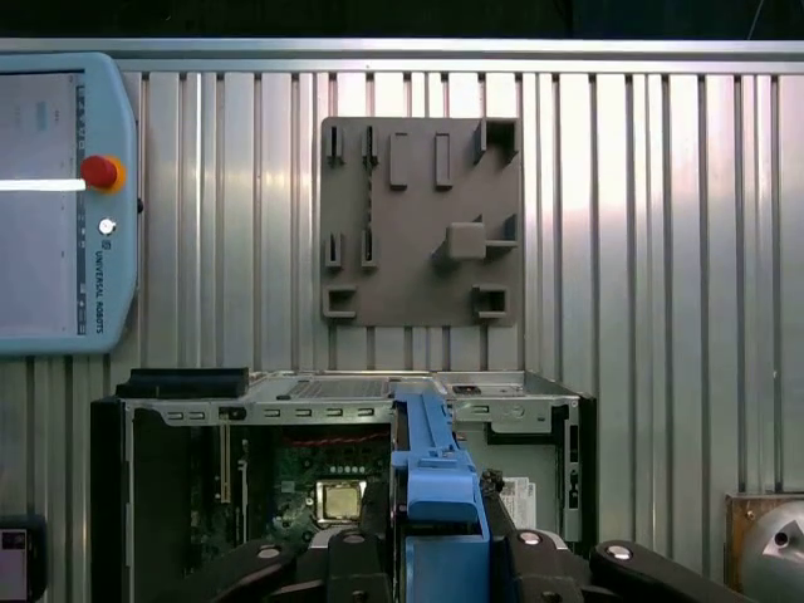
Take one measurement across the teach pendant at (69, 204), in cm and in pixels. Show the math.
Physical size ~ 29.0 cm
Edge pixels: (69, 55), (69, 353)
Apparent size = 353 - 55 = 298 px
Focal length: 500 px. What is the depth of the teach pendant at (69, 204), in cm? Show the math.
Distance = focal length * physical size / apparent size = 500 * 29.0 / 298 = 48.7 cm
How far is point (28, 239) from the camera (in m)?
0.485
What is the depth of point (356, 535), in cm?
11.3
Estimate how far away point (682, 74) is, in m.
0.532
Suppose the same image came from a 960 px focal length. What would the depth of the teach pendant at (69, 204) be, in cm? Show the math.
Distance = focal length * physical size / apparent size = 960 * 29.0 / 298 = 93.4 cm
